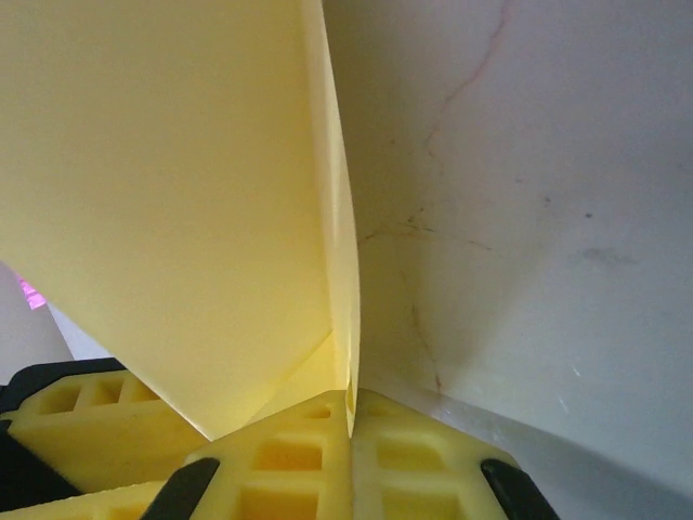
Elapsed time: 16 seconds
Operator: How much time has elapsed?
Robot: 16 seconds have elapsed.
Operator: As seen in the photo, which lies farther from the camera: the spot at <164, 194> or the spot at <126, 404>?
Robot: the spot at <126, 404>
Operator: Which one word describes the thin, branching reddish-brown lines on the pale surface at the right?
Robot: Veins
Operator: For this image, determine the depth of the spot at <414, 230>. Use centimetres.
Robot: approx. 8.0 centimeters
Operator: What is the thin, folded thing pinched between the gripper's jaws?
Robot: A piece of yellow paper
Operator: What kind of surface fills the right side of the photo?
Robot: A pale, marble-like surface
